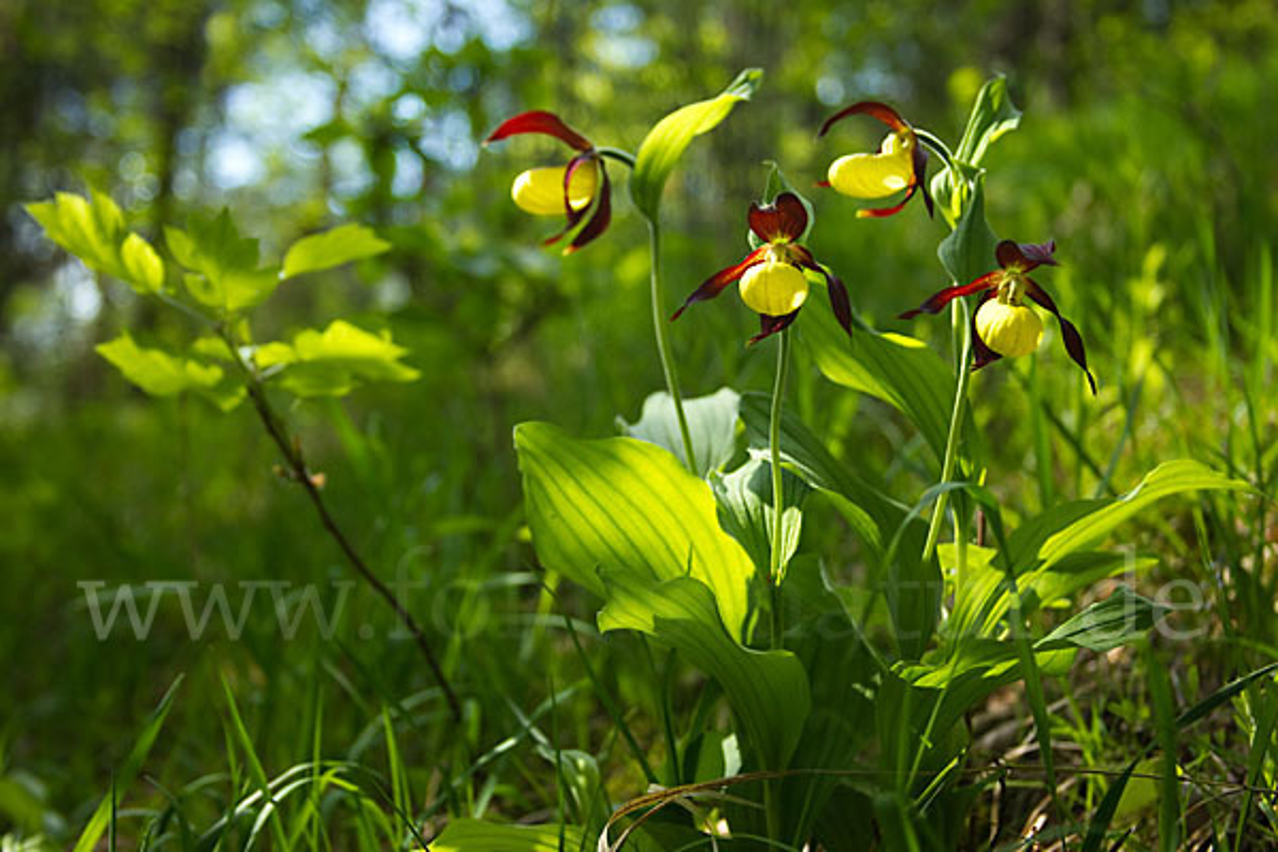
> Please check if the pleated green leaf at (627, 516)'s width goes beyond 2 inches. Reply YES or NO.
YES
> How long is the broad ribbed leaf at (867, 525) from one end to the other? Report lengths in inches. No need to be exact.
My estimate is 6 inches.
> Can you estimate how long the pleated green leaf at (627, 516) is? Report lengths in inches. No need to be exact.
Looks like 5 inches.
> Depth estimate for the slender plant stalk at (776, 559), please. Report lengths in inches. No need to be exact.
That's 22 inches.
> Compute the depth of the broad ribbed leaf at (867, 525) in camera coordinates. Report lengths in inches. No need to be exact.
About 22 inches from the camera.
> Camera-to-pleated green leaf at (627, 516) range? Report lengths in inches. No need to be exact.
Roughly 22 inches from the viewpoint.
